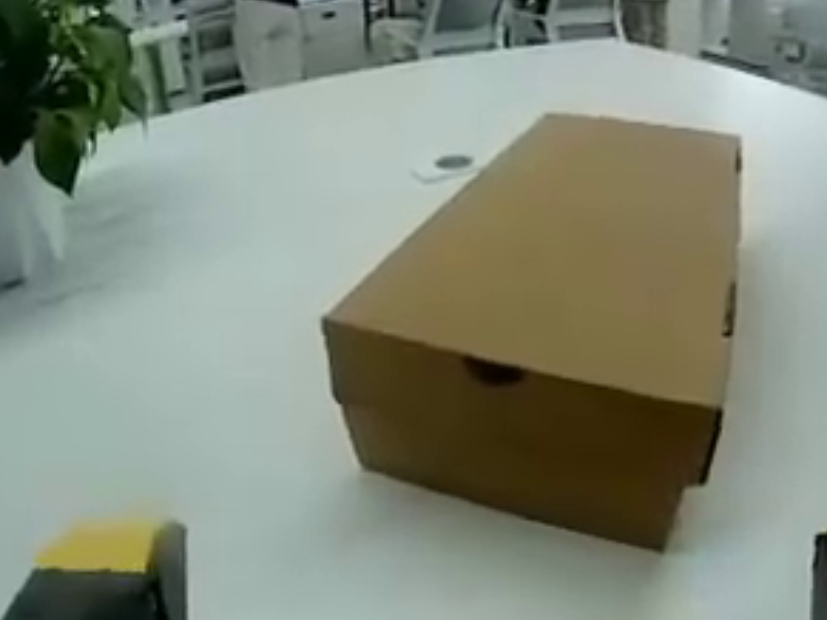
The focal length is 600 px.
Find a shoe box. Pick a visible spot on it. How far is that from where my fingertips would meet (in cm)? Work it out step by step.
Where the fingertips would meet: at (492, 489), depth ≈ 12.4 cm
Shoe box: at (547, 322), depth ≈ 22.6 cm
Ahead = object depth - fingertip depth = 22.6 - 12.4 = 10.2 cm
Right of the fingertips ≈ 1.9 cm
Down from the fingertips ≈ -2.6 cm
Distance = sqrt(ahead^2 + right^2 + down^2) = sqrt(10.2^2 + 1.9^2 + (-2.6)^2) = 10.7 cm
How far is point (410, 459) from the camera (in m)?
0.256
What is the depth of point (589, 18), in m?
3.013
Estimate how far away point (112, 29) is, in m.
0.456
